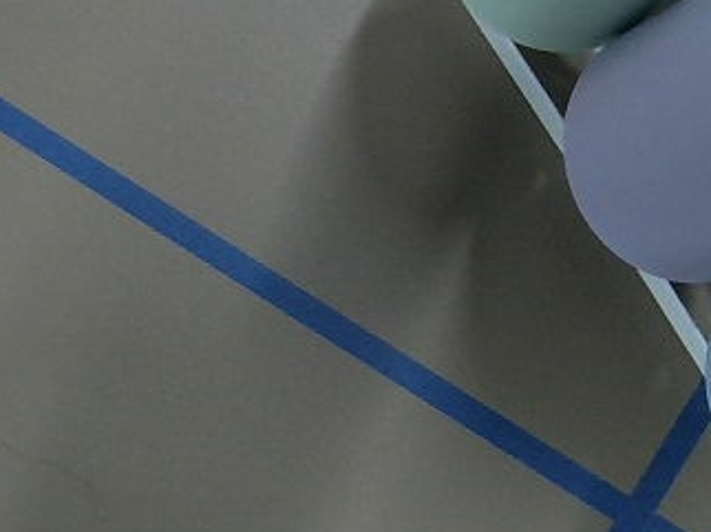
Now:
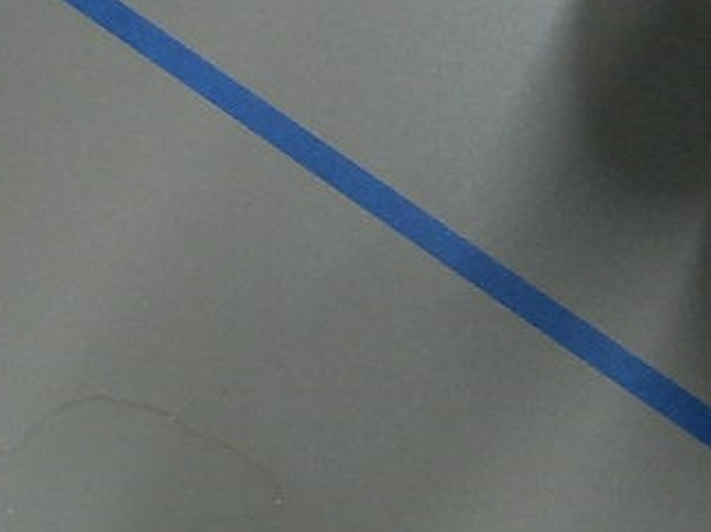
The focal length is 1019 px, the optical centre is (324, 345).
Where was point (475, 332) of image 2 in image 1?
[275, 347]
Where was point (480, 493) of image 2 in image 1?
[285, 492]
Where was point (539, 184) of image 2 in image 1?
[326, 212]
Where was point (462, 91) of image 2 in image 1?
[254, 131]
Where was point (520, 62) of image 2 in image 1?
[304, 104]
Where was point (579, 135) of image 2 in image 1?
[359, 168]
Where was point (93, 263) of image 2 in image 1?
out of view
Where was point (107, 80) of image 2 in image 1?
out of view
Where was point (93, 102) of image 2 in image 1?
out of view
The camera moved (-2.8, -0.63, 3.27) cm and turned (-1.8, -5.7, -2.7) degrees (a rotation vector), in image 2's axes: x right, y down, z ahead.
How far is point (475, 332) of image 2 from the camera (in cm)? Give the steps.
Same point in image 1: (275, 347)
Lens distortion: small
Corrected for the turn = (275, 347) rotated by (1.8, 5.7, 2.7) degrees = (377, 315)
Disparity in x = 377 − 475 = -98 px
Pixels from centre = 377 − 324 = 53 px
Depth = (focal length × move right − pixels from centre × move ahead) / disparity = (1019 × (-2.8) − 53 × 3.27) / (-98) = (-2853.2 − 173.31) / (-98) = -3026.51 / (-98) = 30.9 cm
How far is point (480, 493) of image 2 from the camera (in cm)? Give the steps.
Same point in image 1: (285, 492)
Lens distortion: small
Corrected for the turn = (285, 492) rotated by (1.8, 5.7, 2.7) degrees = (380, 460)
Disparity in x = 380 − 480 = -100 px
Pixels from centre = 380 − 324 = 56 px
Depth = (focal length × move right − pixels from centre × move ahead) / disparity = (1019 × (-2.8) − 56 × 3.27) / (-100) = (-2853.2 − 183.12) / (-100) = -3036.32 / (-100) = 30.4 cm
